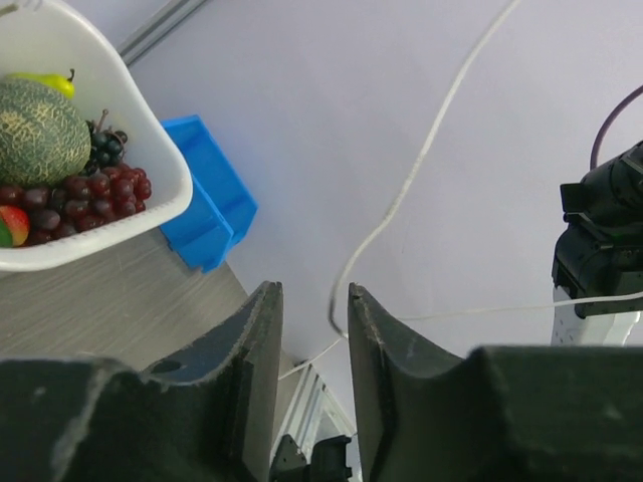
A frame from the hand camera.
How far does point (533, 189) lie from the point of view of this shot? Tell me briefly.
The camera sees point (533, 189) at a depth of 701 millimeters.
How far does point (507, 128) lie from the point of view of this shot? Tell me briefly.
The camera sees point (507, 128) at a depth of 681 millimeters.
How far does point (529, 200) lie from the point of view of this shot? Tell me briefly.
The camera sees point (529, 200) at a depth of 708 millimeters.
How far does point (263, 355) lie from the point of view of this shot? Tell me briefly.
The camera sees point (263, 355) at a depth of 92 millimeters.
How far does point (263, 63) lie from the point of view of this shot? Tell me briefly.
The camera sees point (263, 63) at a depth of 720 millimeters.
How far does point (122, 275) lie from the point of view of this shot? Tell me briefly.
The camera sees point (122, 275) at a depth of 543 millimeters.
